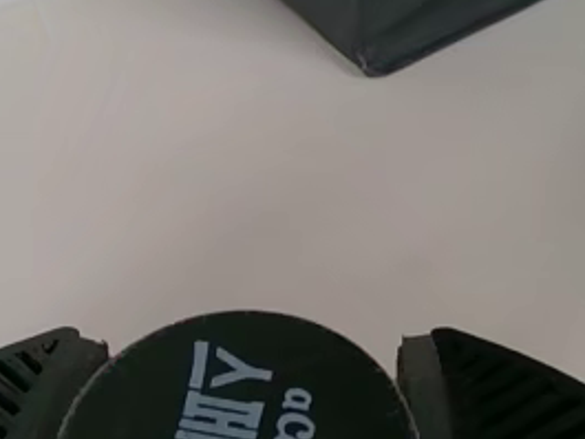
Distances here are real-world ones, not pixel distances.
### Determine the distance from the spot at pixel column 460, row 36 to the spot at pixel column 528, row 347. A rough figure will do.
The 3D distance between the spot at pixel column 460, row 36 and the spot at pixel column 528, row 347 comes to 177 millimeters.

### how far away is the spot at pixel column 460, row 36 from the camera in this shot
A rough figure will do.
Measured from the camera, the spot at pixel column 460, row 36 is 427 millimeters away.

### Which of these is closer to the viewer: the spot at pixel column 497, row 380 or the spot at pixel column 475, row 84?
Looking at the spot at pixel column 497, row 380 and the spot at pixel column 475, row 84, what sits nearer the lens is the spot at pixel column 497, row 380.

### Tell me the distance from the camera to the spot at pixel column 528, row 347. A rough figure will do.
From the lens, the spot at pixel column 528, row 347 is about 315 millimeters away.

### Is the spot at pixel column 20, row 115 further away from the camera than the spot at pixel column 254, row 431?
Yes

### How far does the camera sit from the spot at pixel column 29, row 193? A rough figure will do.
The estimated depth of the spot at pixel column 29, row 193 from the camera is 342 millimeters.

### What's the 3D distance the spot at pixel column 20, row 115 to the spot at pixel column 254, row 431? A rough figure will do.
Going straight from the spot at pixel column 20, row 115 to the spot at pixel column 254, row 431 covers 304 millimeters.

